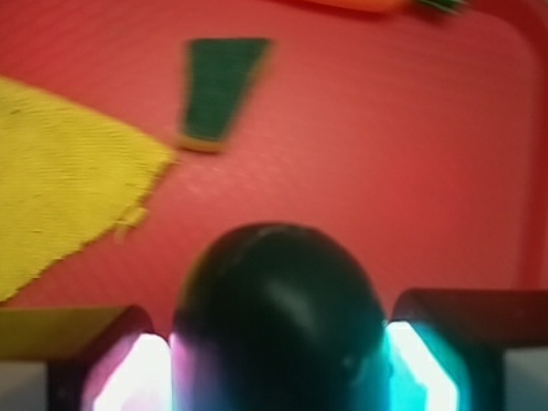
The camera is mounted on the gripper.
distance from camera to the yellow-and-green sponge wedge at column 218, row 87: 22.6 centimetres
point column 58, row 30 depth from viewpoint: 21.4 centimetres
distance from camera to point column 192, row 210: 22.7 centimetres
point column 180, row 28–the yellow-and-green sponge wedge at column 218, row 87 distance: 3.7 centimetres
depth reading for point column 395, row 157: 24.4 centimetres
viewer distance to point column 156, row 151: 22.2 centimetres
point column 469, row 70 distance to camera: 25.1 centimetres
